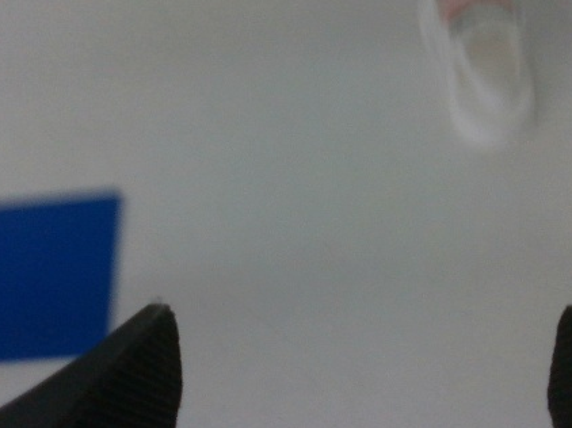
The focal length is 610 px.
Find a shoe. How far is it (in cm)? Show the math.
Location: (480, 61)
Edges: (438, 69), (523, 40)
Apparent span = sqrt((523 - 438)**2 + (69 - 40)**2) = 90 px
Actual span ~ 5.0 cm
Depth = focal length * actual span / apparent span = 610 * 5.0 / 90 = 33.9 cm
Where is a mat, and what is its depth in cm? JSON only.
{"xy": [6, 278], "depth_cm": 37.2}
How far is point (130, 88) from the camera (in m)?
0.416
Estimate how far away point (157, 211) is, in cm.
37.5
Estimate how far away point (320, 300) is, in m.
0.340
